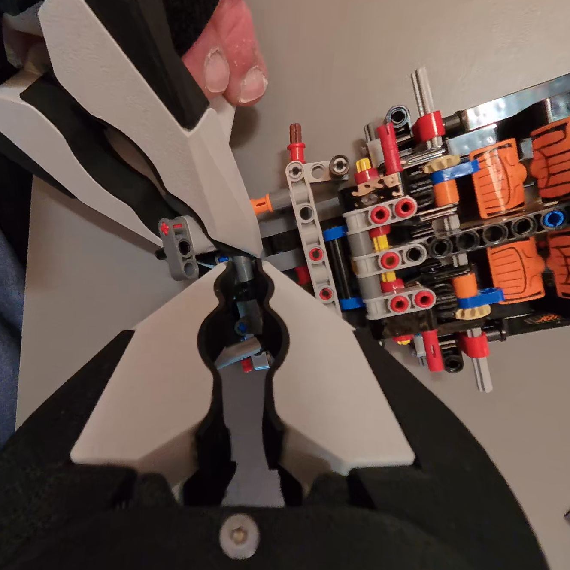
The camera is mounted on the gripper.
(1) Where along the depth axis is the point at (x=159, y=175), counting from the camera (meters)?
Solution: approximately 0.111 meters
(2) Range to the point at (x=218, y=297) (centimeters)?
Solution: approximately 10.6 centimeters
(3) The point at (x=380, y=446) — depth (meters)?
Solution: approximately 0.068 meters
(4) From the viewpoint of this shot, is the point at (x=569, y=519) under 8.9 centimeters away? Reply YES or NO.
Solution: NO
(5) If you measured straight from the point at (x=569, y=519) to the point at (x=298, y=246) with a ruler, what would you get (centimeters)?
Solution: approximately 17.4 centimeters
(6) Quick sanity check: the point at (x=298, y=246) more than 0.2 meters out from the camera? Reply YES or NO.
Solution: NO
